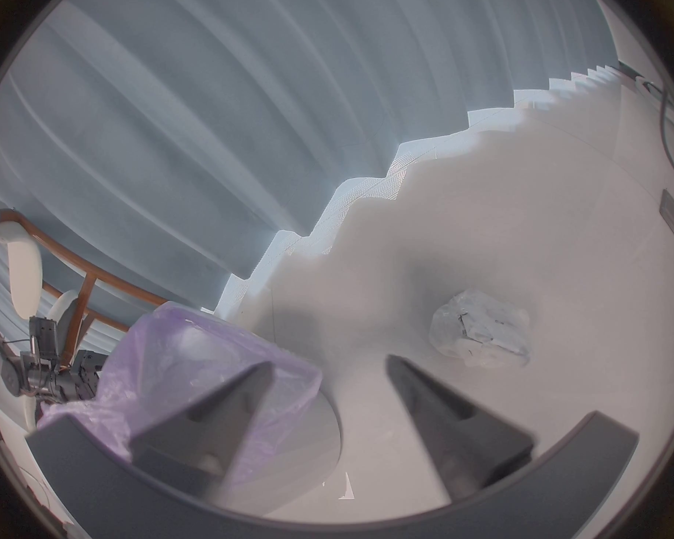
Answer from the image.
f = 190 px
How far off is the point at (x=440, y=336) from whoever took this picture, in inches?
7.6 inches

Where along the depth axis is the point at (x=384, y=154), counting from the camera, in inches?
14.5 inches

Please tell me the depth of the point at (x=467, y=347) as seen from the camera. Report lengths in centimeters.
14.3 centimeters

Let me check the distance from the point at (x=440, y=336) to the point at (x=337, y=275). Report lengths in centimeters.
20.0 centimeters

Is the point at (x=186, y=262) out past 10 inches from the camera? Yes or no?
yes

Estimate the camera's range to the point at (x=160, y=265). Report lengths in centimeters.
38.2 centimeters

